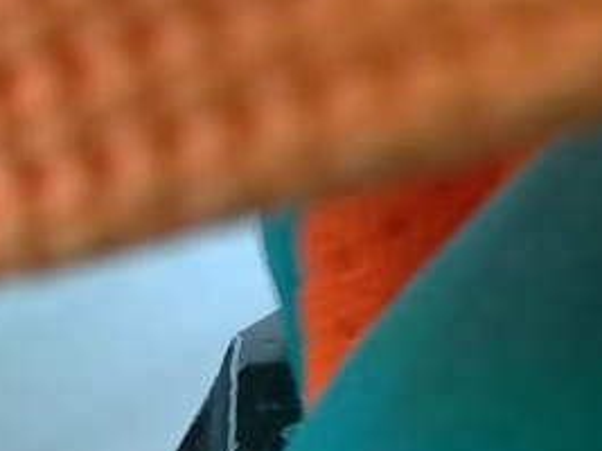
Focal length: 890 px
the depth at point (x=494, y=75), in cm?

Estimated at 4.0 centimetres.

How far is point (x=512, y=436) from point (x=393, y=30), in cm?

Roughly 2.1 centimetres in a straight line.

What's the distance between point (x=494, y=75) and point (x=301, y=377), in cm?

approx 3.3 centimetres

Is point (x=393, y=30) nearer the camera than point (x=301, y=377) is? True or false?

True.

